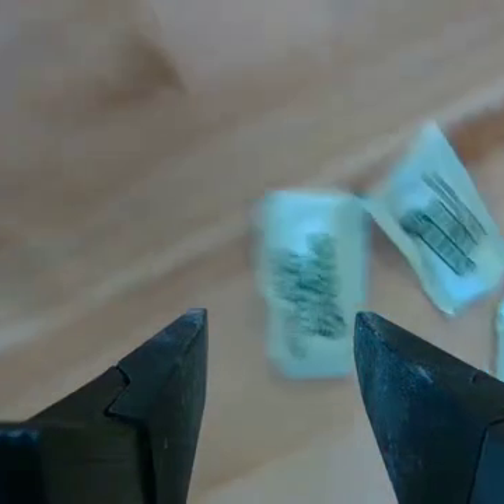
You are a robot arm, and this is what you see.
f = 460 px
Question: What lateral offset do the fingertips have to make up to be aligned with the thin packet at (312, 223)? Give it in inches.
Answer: 0.4 inches to the right

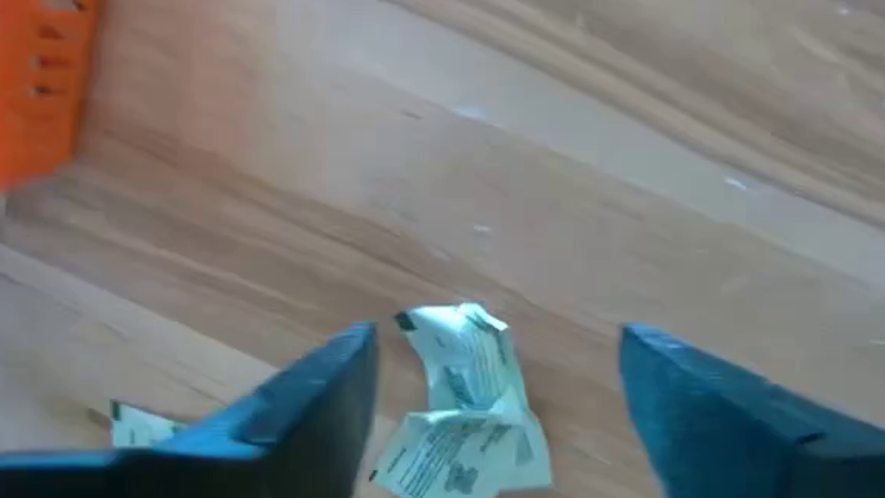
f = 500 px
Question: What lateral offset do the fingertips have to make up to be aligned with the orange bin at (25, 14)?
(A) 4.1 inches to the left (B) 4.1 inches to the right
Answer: (A) 4.1 inches to the left

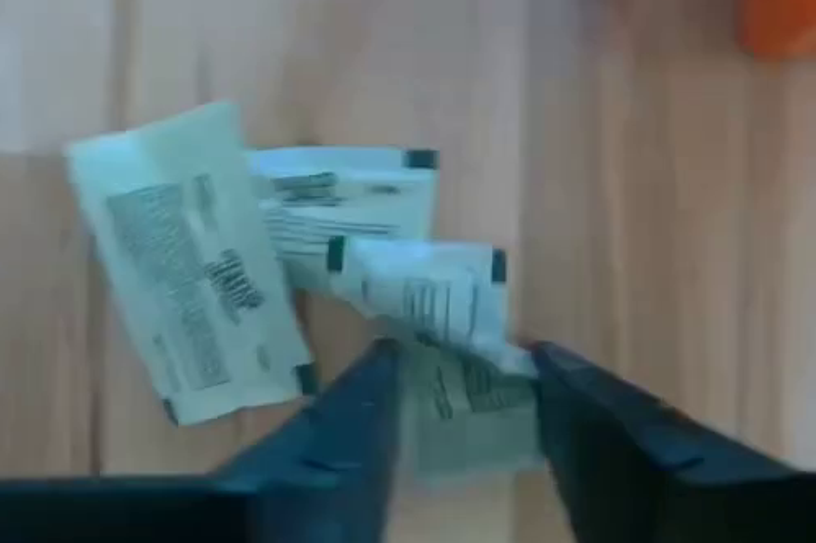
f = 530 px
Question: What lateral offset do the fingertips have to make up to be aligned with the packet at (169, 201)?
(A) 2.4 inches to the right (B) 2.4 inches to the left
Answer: (B) 2.4 inches to the left

